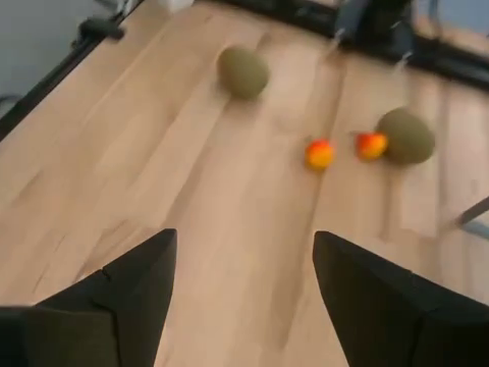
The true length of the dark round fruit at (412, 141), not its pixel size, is 0.066 meters.
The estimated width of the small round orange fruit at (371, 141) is 0.034 meters.
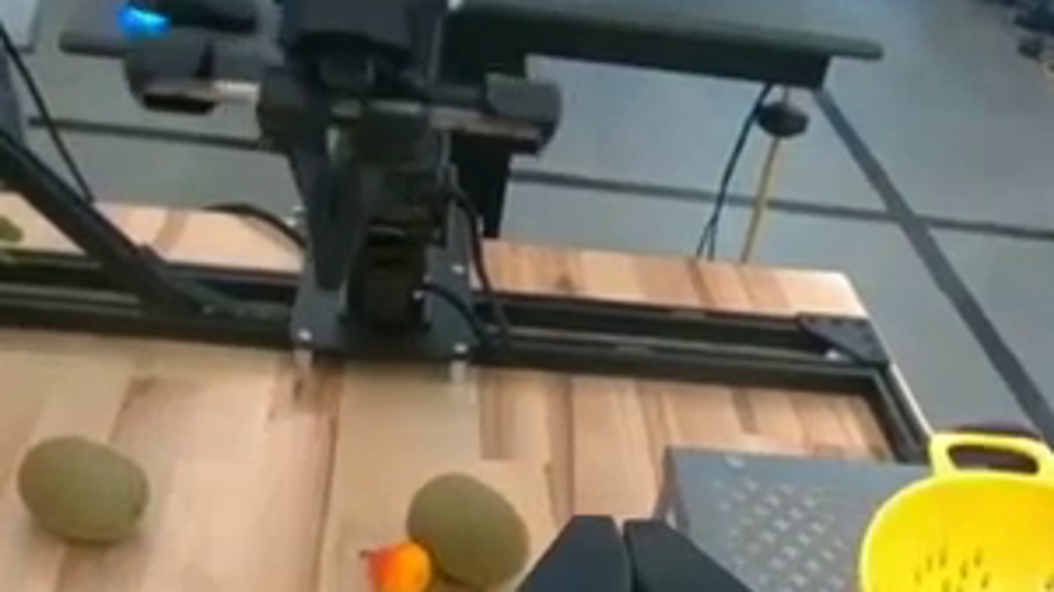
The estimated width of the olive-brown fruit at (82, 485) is 0.069 meters.
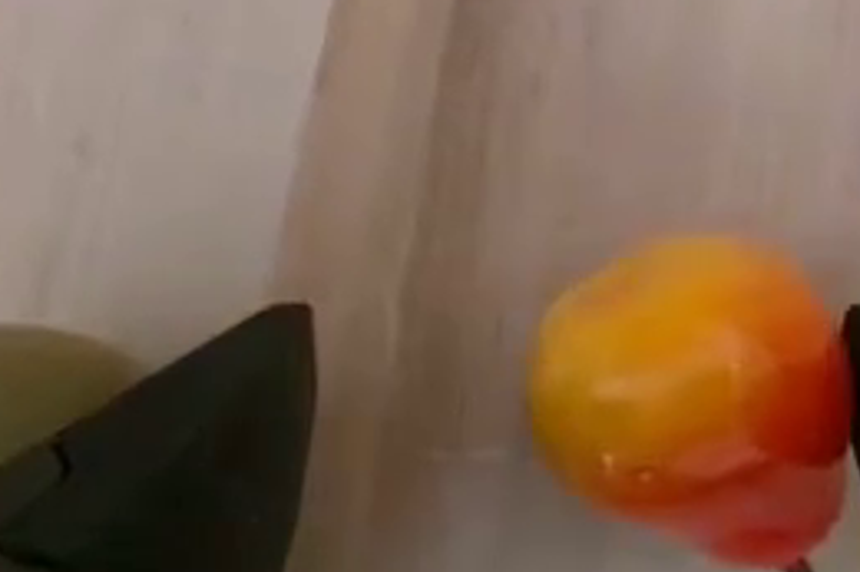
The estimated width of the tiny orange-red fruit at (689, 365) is 0.030 meters.
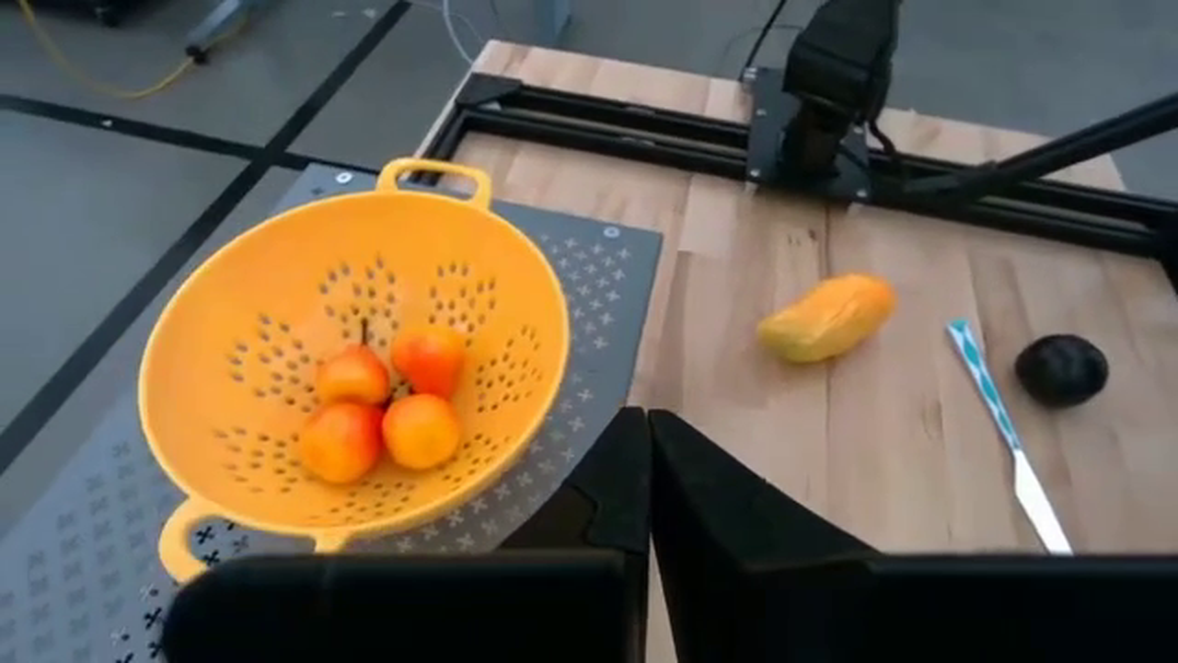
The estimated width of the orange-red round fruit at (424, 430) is 0.029 meters.
